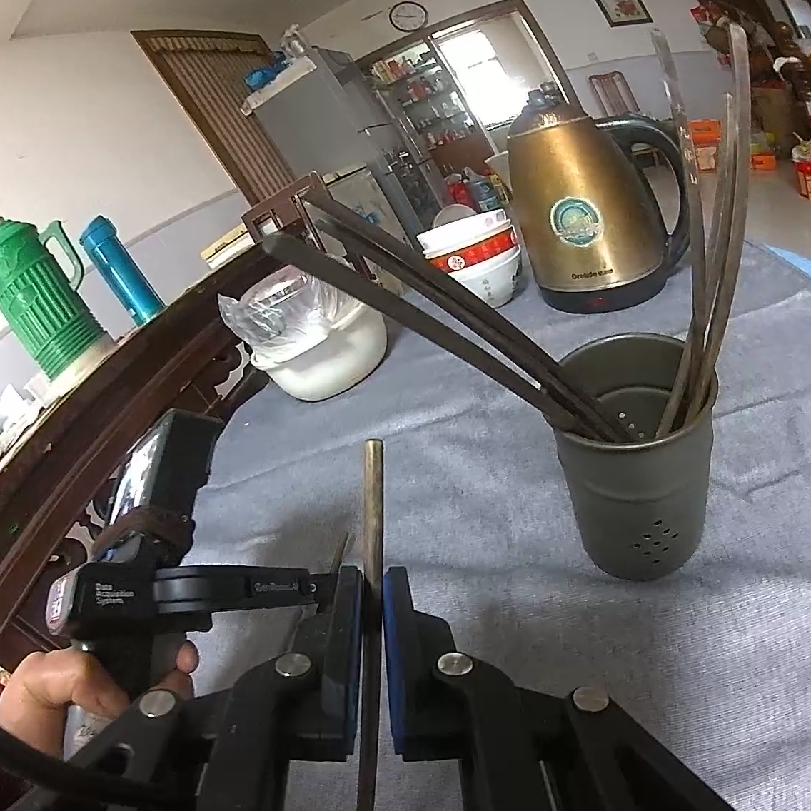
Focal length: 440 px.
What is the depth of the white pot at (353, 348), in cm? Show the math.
Actual span ≈ 15.0 cm
Edges: (276, 382), (385, 332)
Apparent span = √((385 - 276)² + (382 - 332)²) = 120 px
Distance from the camera = focal length · actual span / apparent span = 440 · 15.0 / 120 = 55.0 cm
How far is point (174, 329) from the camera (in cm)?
61.1
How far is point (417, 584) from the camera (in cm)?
27.1
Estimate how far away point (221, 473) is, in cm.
53.8
